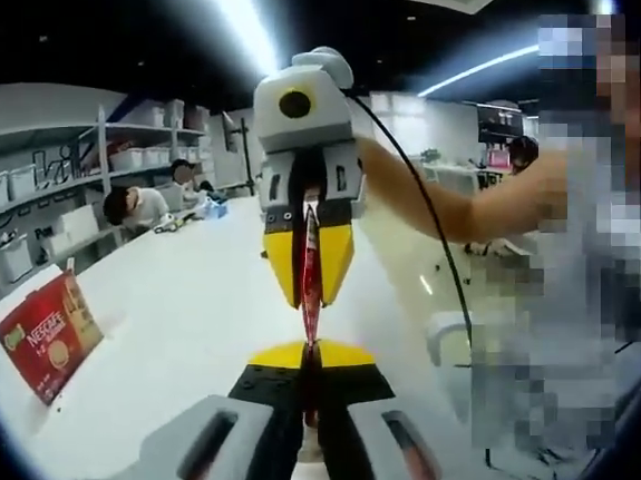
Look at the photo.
- Camera-to-red coffee pouch at pixel 311,264 range? In meters, please. Digits only.
= 0.14
- Distance of point 260,273 from the lens? In meters, please. Digits only.
= 0.59
- The red coffee pouch at pixel 311,264 to point 147,286, how far? In meters, please. Digits only.
= 0.63
- Point 369,285 and point 464,147: which of them is farther from the lens?
= point 464,147
- What's the camera's distance to point 434,79? In meters, please. Digits only.
= 3.51
- Distance between point 260,273 and point 407,106 please
In meters, please. Digits only.
= 5.24
- How far does point 464,147 sit from point 130,149? In meters, please. Digits only.
= 6.20
